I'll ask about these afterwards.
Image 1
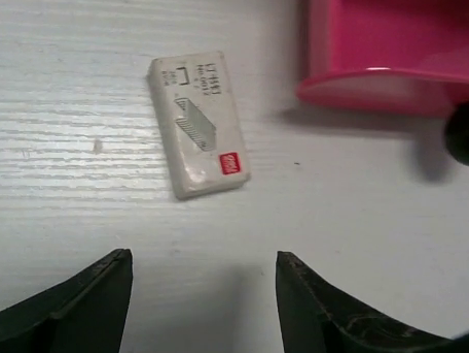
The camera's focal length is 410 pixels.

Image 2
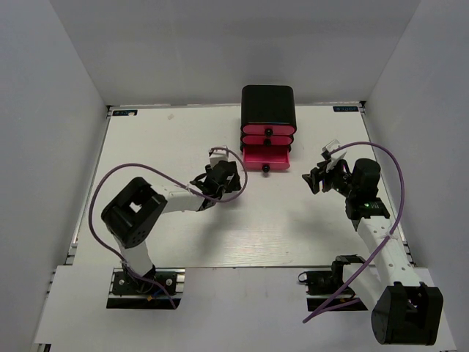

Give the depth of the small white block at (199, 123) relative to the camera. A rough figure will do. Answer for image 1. Approx. 164 mm.
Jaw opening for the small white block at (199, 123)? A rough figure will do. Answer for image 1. Approx. 32 mm.
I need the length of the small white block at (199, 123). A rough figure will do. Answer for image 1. Approx. 57 mm.
